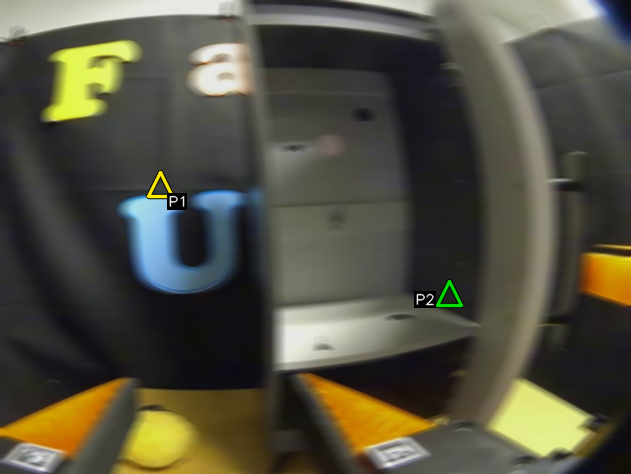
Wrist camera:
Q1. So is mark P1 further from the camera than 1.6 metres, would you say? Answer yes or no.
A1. No.

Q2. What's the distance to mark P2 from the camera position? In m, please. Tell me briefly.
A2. Somewhere near 0.594 metres.

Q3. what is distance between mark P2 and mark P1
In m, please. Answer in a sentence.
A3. I get 0.760 metres.

